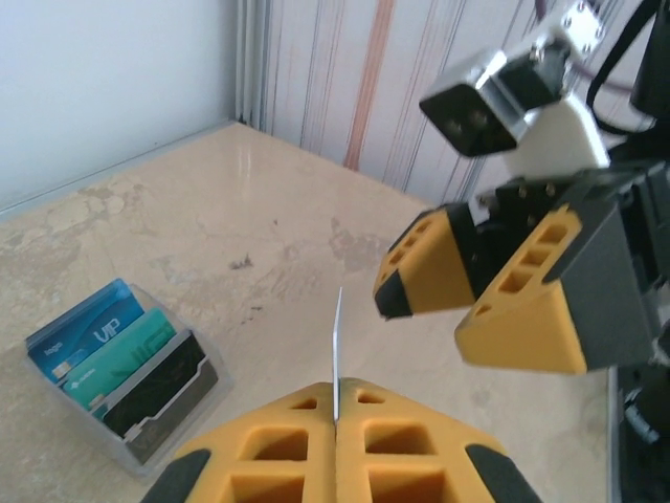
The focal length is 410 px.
<question>I need the width of the teal credit card.
1: 0.018 m
2: 0.054 m
3: 0.092 m
4: 0.031 m</question>
<answer>4: 0.031 m</answer>
<question>What's the straight distance from the teal credit card at (x=115, y=362) over to the card holder at (x=138, y=423)?
1: 0.099 m
2: 0.053 m</question>
<answer>2: 0.053 m</answer>
<question>How far is the teal credit card from me, looking through this camera?
1: 0.324 m
2: 0.657 m
3: 0.461 m</question>
<answer>1: 0.324 m</answer>
